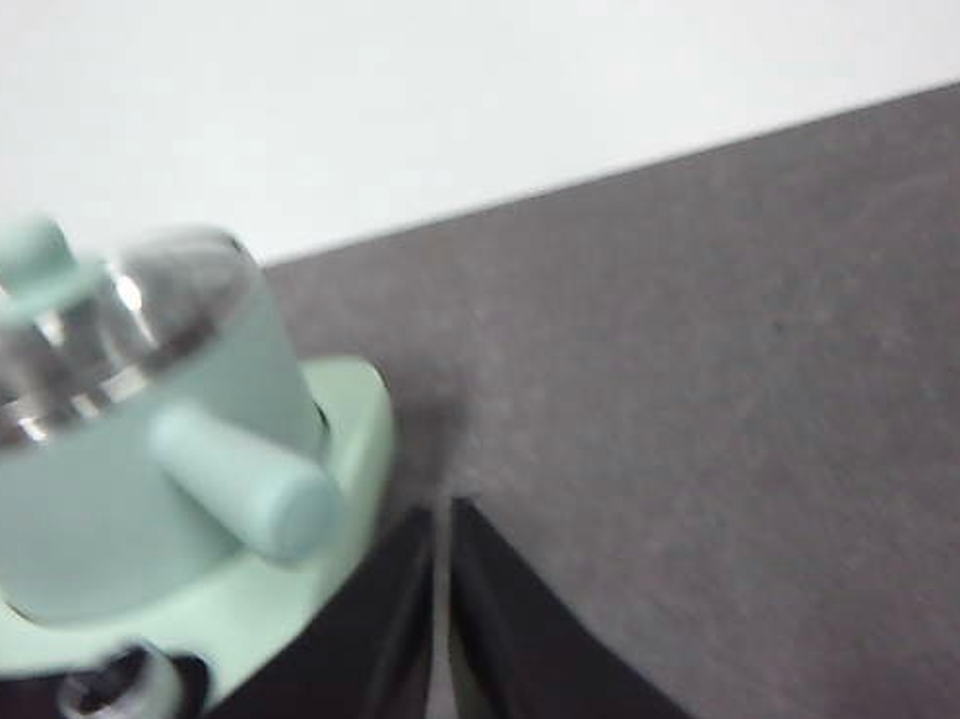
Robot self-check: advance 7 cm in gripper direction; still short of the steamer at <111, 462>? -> yep
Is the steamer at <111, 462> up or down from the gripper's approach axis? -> down
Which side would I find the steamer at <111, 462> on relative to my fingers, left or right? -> left
